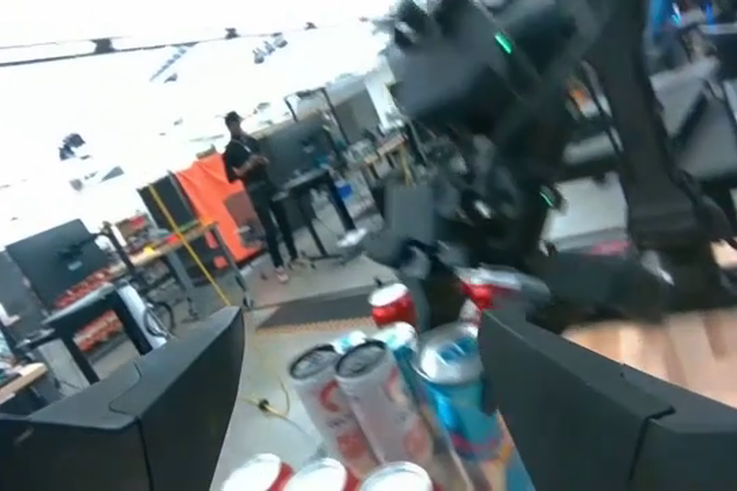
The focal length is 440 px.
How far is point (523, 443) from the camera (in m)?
0.09
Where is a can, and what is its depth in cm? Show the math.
Pixel: (374, 388)
Opposite edges: (359, 420), (411, 395)
Size in the image = sqrt((411 - 359)^2 + (420 - 395)^2) = 58 px
Actual size ≈ 5.2 cm
Depth = focal length * actual size / size in the image = 440 * 5.2 / 58 = 39.4 cm
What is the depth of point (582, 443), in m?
0.07
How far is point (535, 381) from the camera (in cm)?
8.1
